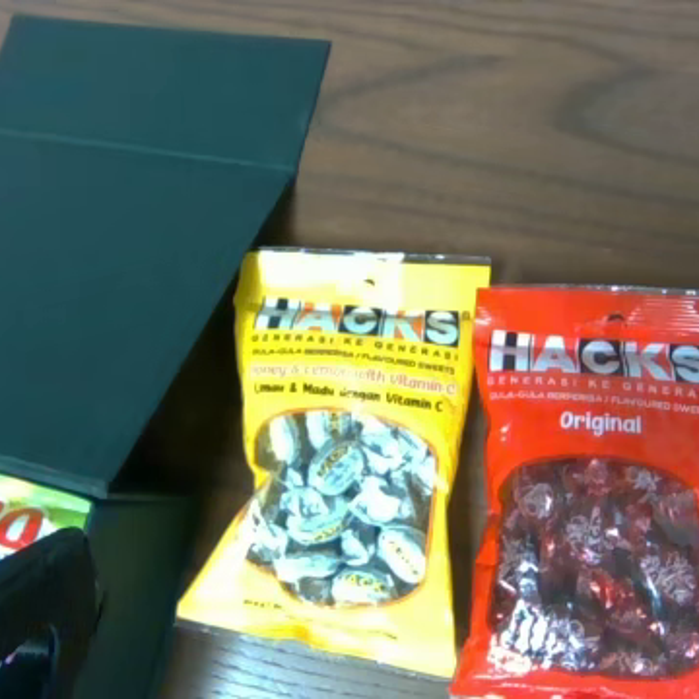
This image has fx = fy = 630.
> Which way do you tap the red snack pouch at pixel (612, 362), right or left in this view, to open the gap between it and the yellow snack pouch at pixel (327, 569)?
Right
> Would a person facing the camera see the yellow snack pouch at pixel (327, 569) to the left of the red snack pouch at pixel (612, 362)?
No
